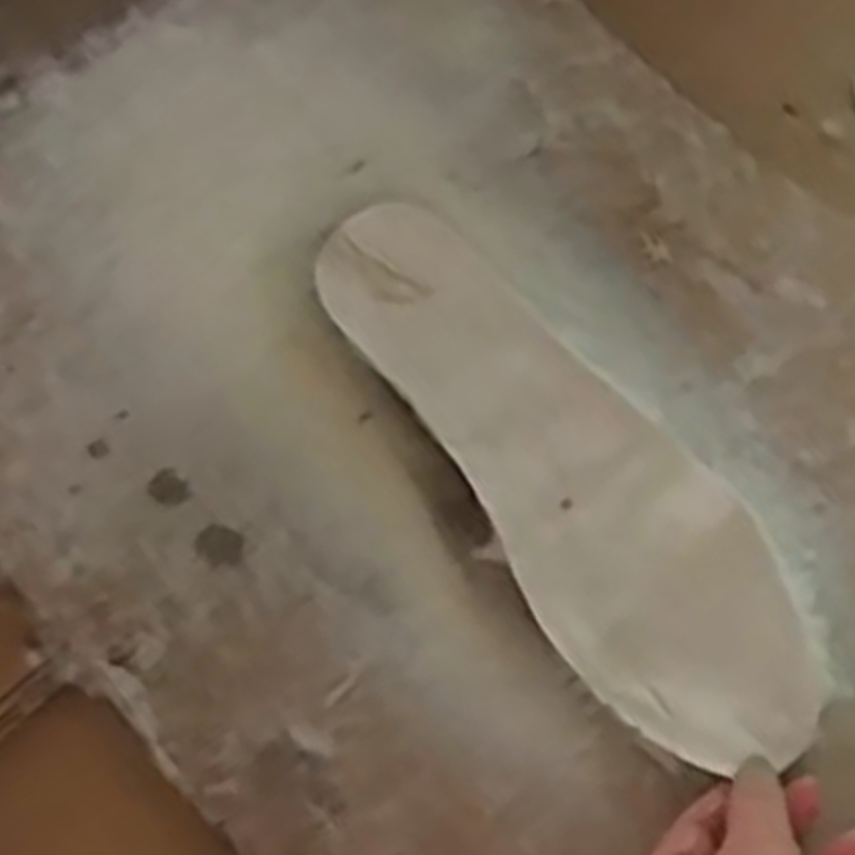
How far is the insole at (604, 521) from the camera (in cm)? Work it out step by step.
Edge pixels: (372, 204), (792, 765)
Actual size ≈ 27.3 cm
Size in pixels = √((792 - 372)² + (765 - 204)²) = 701 px
Focal length ≈ 1450 px
Distance from the camera = focal length · actual size / size in pixels = 1450 · 27.3 / 701 = 56.5 cm
